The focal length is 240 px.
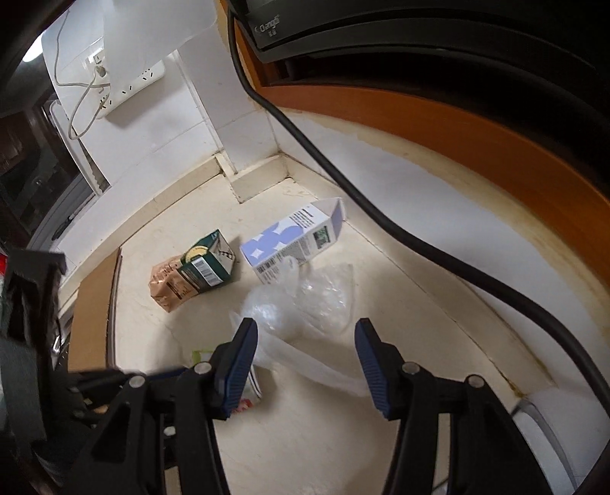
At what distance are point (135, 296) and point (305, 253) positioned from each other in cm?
26.5

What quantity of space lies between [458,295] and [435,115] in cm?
12.5

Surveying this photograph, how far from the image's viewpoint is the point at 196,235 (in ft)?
1.052

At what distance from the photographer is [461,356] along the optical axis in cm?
14.2

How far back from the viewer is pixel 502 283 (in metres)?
0.076

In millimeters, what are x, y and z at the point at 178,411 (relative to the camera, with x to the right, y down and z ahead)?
(-38, 45, 52)

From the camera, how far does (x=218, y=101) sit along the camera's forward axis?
0.772ft

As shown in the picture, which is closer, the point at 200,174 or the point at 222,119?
the point at 222,119

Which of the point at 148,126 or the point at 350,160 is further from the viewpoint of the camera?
the point at 148,126

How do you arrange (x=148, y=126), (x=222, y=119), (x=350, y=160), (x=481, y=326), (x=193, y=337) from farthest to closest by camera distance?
(x=148, y=126), (x=222, y=119), (x=193, y=337), (x=350, y=160), (x=481, y=326)

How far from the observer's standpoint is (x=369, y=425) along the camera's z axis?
0.134 metres

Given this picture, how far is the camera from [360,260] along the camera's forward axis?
22.4 centimetres

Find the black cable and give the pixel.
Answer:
(343,183)

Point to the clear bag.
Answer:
[301,301]

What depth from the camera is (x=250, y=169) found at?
31.8cm

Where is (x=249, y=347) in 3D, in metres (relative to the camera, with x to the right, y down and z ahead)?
(-0.026, 0.040, 0.101)

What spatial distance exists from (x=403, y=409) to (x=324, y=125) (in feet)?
0.676

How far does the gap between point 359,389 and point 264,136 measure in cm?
32.8

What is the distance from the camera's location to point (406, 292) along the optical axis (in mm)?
190
